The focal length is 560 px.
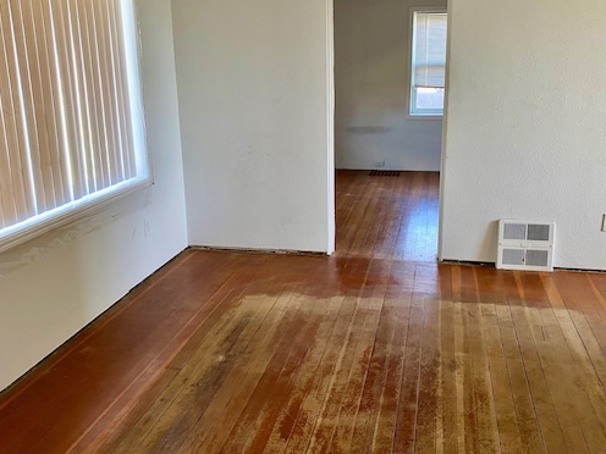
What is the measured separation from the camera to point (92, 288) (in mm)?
3087

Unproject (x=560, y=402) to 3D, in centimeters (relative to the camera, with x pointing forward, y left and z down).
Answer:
(230, -106, 72)

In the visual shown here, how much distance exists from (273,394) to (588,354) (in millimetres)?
1515

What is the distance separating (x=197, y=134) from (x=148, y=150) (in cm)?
55

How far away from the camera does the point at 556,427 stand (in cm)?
215

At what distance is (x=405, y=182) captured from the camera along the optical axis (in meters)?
6.53

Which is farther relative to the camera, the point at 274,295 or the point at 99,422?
the point at 274,295

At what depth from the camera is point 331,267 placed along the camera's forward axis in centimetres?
390

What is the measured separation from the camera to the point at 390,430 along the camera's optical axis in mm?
2165

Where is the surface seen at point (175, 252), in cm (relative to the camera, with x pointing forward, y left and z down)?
(411, 93, 18)

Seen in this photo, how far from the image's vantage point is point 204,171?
4.11 metres

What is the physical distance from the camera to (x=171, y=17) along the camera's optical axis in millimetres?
3799

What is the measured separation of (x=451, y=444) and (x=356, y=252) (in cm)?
222

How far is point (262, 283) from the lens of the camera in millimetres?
3637

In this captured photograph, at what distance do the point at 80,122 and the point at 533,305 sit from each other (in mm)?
2695

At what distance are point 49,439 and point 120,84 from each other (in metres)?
1.97

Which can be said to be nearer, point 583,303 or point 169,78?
point 583,303

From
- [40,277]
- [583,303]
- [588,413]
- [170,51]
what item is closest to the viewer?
[588,413]

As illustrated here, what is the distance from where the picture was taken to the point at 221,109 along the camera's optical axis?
12.9 feet

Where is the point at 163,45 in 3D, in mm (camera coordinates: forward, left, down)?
(3707, 931, -1209)

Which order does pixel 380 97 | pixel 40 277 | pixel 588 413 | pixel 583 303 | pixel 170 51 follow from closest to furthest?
pixel 588 413 < pixel 40 277 < pixel 583 303 < pixel 170 51 < pixel 380 97

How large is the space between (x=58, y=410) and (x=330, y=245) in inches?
88.8

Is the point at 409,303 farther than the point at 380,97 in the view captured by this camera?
No
